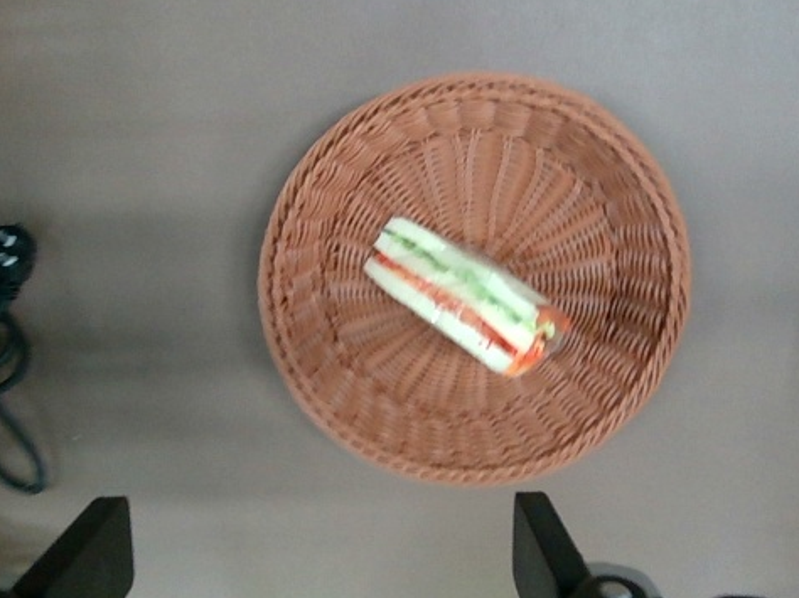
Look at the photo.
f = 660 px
How broad is the sandwich at (x=469, y=295) in millimetres? Roughly is fine. Answer in a sentence.
Answer: It measures about 52 mm.
Camera distance of the sandwich at (x=469, y=295) in millimetres? Roughly is fine. Tell me briefly.
Answer: Maybe 398 mm.
Would the basket at (x=368, y=211) go between two walls 200 mm apart? Reply YES or NO.
Answer: NO
Please report the distance between the lens and the basket at (x=368, y=211). Measure in millimetres. Roughly is fine. Answer in a sentence.
Answer: The camera is 471 mm from the basket at (x=368, y=211).
